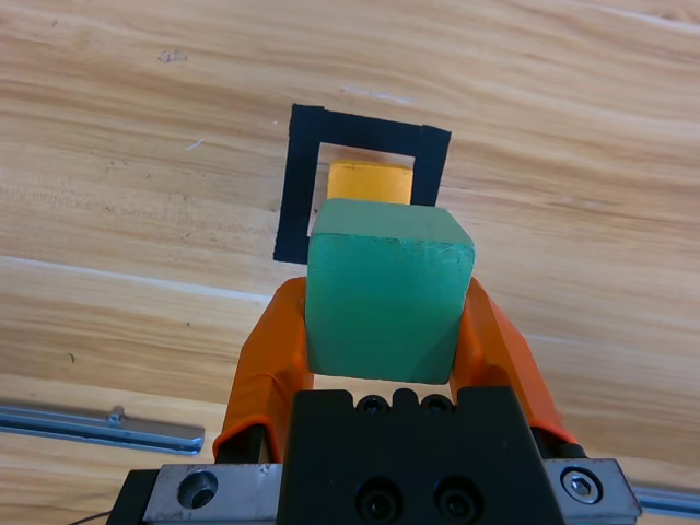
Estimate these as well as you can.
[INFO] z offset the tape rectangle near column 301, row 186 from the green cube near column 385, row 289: 0.175 m.
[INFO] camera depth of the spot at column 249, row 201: 0.287 m.
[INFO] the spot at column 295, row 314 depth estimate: 0.116 m.
